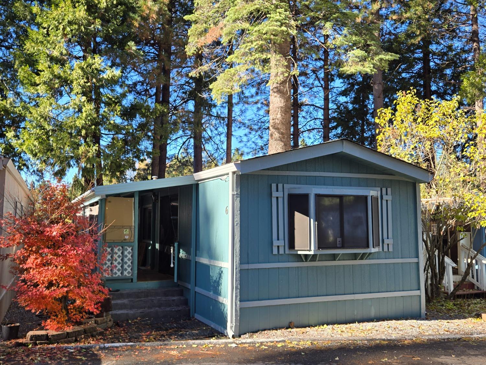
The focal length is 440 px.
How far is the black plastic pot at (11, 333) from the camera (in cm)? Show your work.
Edge pixels: (1, 327), (19, 327)
Actual size: about 26.8 cm
Size in the image = 19 - 1 = 18 px
Distance from the camera = focal length * actual size / size in the image = 440 * 26.8 / 18 = 655.1 cm
